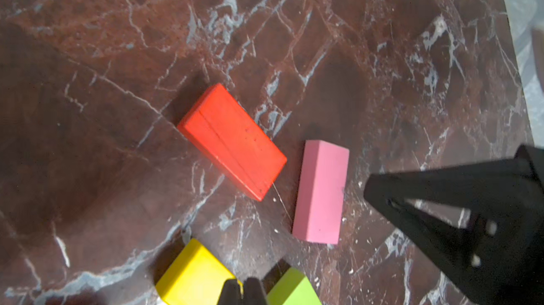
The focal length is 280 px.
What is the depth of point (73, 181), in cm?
12.7
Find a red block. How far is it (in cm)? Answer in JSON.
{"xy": [217, 125], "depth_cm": 14.6}
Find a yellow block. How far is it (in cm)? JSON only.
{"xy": [190, 283], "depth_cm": 13.7}
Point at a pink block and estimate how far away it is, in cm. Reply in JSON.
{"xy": [324, 170], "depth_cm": 18.3}
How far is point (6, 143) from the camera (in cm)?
11.5
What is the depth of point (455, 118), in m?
0.299
